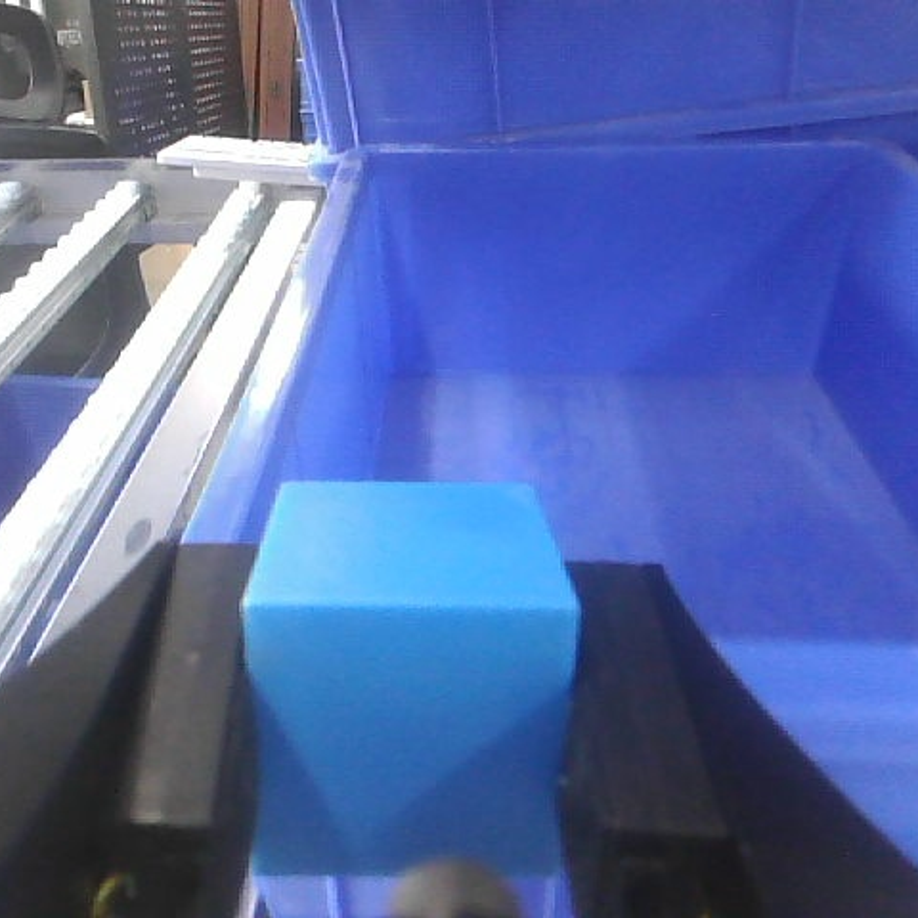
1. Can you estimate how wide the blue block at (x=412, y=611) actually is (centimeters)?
It measures about 3.2 centimeters.
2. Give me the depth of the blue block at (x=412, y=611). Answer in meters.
About 0.091 meters from the camera.
